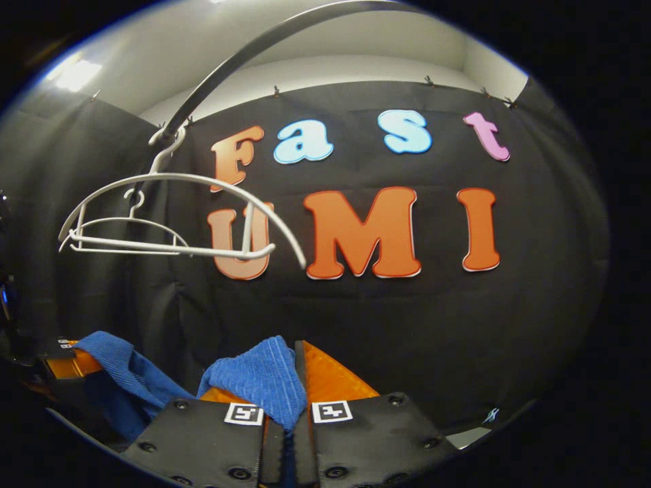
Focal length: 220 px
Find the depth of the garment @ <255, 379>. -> around 8.0 centimetres
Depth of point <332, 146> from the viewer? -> around 75.7 centimetres
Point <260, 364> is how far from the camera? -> around 9.3 centimetres
